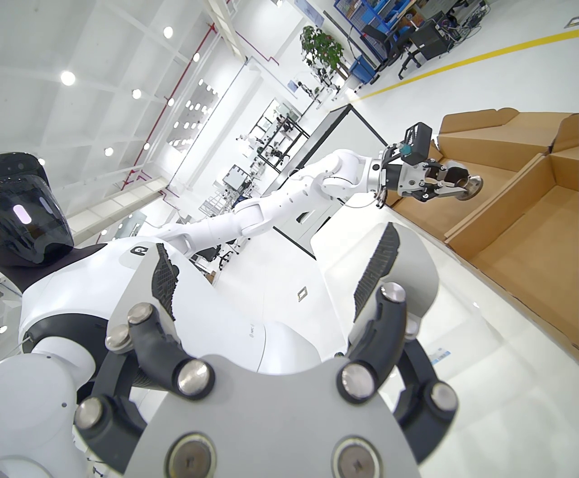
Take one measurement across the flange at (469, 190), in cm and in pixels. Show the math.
True size: about 5.3 cm
Edges: (462, 200), (480, 176)
Apparent size = sqrt((480 - 462)^2 + (200 - 176)^2) = 30 px
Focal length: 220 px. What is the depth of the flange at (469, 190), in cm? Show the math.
Distance from the camera = focal length * true size / apparent size = 220 * 5.3 / 30 = 38.9 cm
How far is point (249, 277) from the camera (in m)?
3.749
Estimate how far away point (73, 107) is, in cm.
348.6
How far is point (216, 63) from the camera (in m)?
5.490
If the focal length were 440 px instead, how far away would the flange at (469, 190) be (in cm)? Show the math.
Distance from the camera = focal length * true size / apparent size = 440 * 5.3 / 30 = 77.7 cm
